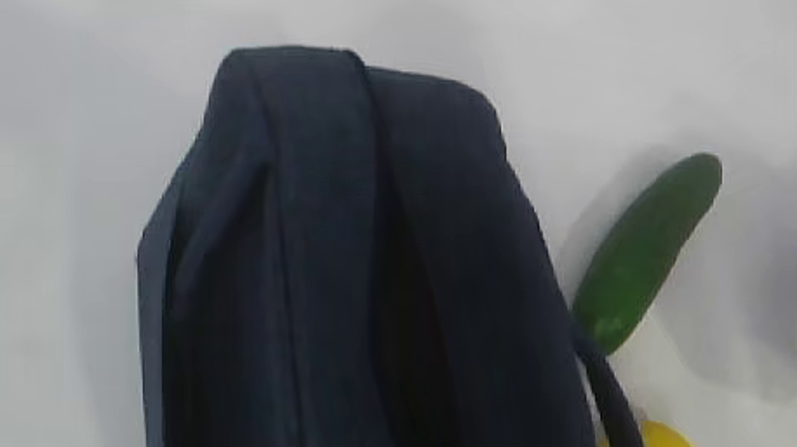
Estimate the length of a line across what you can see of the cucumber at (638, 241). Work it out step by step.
Actual size ~ 4.1 cm
Opposite edges: (613, 226), (674, 263)
Size in the image = sqrt((674 - 613)**2 + (263 - 226)**2) = 71 px
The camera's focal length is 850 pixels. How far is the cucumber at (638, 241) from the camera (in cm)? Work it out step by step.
Distance = focal length * actual size / size in the image = 850 * 4.1 / 71 = 49.1 cm
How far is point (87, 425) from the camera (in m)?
0.379
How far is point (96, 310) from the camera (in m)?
0.394
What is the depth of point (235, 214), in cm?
26.5
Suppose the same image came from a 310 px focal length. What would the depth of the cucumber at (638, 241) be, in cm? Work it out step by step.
Distance = focal length * actual size / size in the image = 310 * 4.1 / 71 = 17.9 cm
